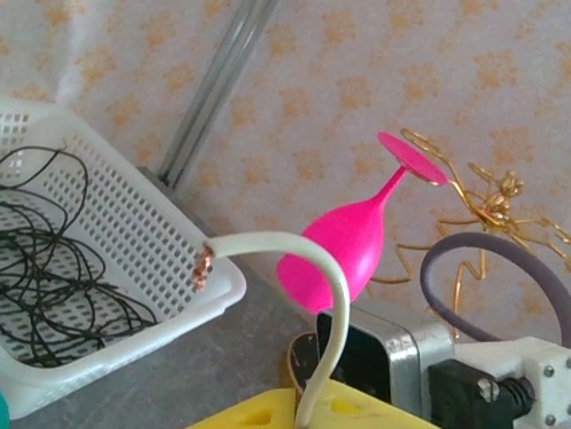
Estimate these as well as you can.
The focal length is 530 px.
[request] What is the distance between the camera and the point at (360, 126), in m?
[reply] Roughly 0.725 m from the viewpoint.
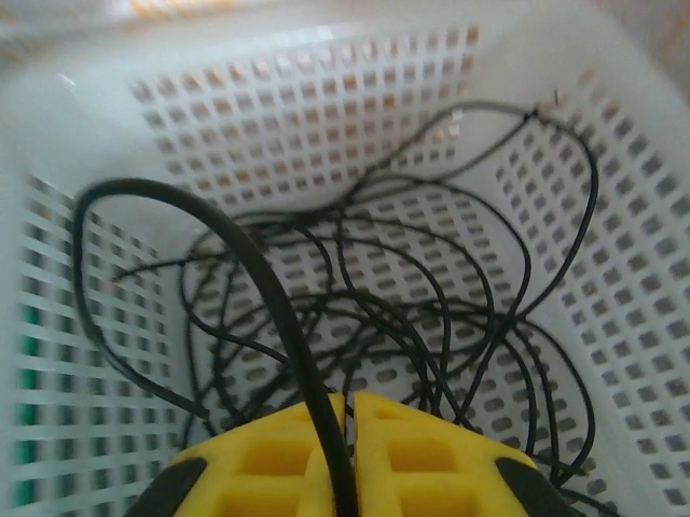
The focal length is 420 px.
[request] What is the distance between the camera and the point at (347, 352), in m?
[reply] Roughly 0.212 m from the viewpoint.
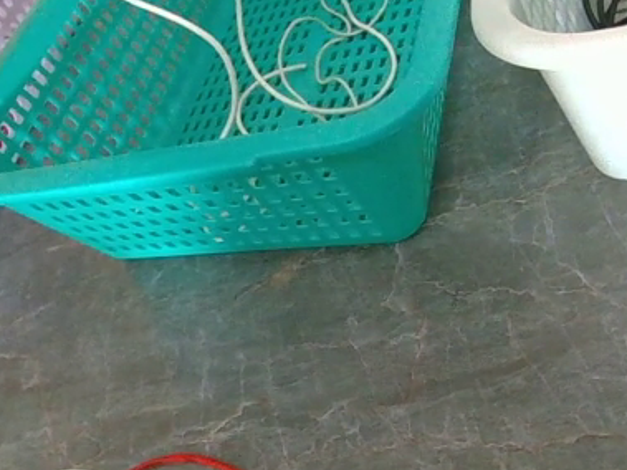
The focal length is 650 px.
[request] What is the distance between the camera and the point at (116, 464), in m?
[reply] Roughly 0.299 m from the viewpoint.
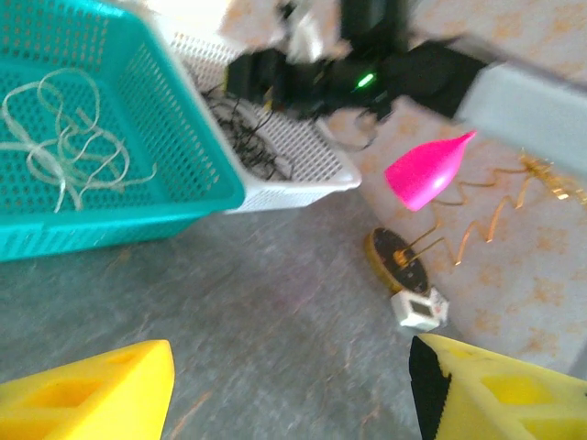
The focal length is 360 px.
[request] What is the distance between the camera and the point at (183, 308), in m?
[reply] Roughly 0.388 m from the viewpoint.
